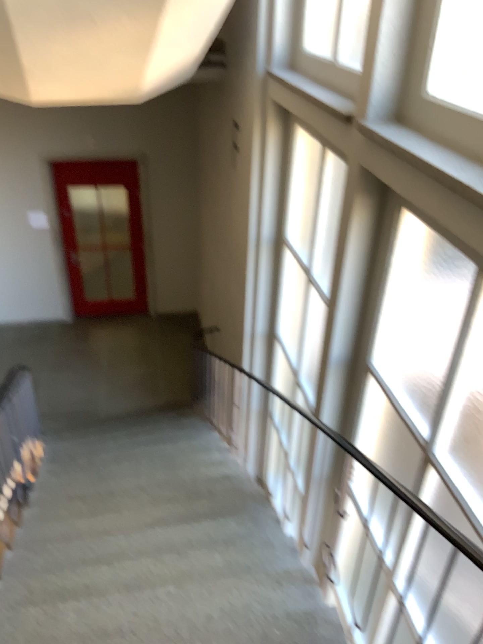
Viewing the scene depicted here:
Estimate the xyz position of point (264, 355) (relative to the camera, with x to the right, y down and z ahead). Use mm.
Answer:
(216, 363, 4941)

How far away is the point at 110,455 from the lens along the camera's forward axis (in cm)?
467

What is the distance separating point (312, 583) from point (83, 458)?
266cm

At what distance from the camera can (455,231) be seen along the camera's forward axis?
5.72ft

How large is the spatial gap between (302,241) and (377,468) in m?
1.67

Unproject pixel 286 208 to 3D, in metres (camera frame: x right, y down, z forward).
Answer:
(0.35, -0.80, 4.05)

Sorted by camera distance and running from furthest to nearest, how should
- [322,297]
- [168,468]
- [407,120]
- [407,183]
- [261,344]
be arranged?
[261,344] → [168,468] → [322,297] → [407,120] → [407,183]

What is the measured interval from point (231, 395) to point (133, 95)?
98.4 inches

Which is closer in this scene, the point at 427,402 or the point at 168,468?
the point at 427,402

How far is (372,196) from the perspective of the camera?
242 centimetres

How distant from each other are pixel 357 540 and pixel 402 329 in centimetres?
109

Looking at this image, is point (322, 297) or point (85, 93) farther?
point (85, 93)

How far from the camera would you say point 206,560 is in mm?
2865

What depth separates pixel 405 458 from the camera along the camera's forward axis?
2.56 meters

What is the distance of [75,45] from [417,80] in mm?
1949

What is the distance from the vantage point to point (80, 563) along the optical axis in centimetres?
295

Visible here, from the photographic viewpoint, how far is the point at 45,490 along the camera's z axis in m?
3.99

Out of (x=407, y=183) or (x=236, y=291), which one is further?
(x=236, y=291)

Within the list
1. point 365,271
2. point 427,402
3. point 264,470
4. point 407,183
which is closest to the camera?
point 407,183

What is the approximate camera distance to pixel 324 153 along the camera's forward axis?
10.6 feet

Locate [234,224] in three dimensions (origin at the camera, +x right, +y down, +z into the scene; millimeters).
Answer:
(-59, -815, 4840)

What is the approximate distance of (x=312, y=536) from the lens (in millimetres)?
3416

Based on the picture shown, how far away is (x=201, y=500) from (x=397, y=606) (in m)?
1.58
